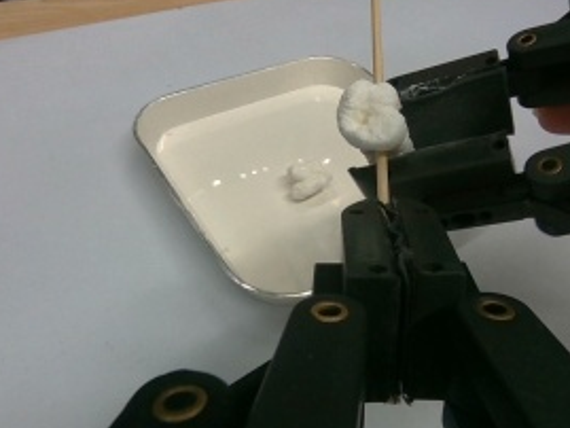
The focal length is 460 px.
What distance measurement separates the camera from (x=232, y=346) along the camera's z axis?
0.19 metres

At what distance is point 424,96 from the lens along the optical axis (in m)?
0.12

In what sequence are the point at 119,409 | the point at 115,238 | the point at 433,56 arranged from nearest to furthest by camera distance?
1. the point at 119,409
2. the point at 115,238
3. the point at 433,56

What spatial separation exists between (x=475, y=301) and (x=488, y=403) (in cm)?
1.7

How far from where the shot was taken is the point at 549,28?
120mm

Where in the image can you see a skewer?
(378, 32)

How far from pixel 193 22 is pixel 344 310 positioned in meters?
0.34

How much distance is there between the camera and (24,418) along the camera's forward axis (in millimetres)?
172

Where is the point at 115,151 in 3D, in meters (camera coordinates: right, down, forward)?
(-0.091, -0.034, 0.265)

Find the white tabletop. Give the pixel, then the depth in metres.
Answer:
[7,232], 0.226 metres

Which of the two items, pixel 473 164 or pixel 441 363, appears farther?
pixel 473 164

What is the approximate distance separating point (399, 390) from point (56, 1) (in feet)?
1.46

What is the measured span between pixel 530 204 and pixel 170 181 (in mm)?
167

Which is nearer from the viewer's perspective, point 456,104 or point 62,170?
point 456,104

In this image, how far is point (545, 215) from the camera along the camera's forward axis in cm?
9.6

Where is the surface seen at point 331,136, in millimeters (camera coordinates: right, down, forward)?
(29, -47, 279)

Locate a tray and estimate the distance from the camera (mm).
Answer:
(170, 117), 271 mm

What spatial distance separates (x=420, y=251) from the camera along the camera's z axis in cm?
7.7

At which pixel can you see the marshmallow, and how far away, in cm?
[369,117], 9.7 cm

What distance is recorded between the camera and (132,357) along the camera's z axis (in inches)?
7.38

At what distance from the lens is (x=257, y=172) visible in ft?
0.84
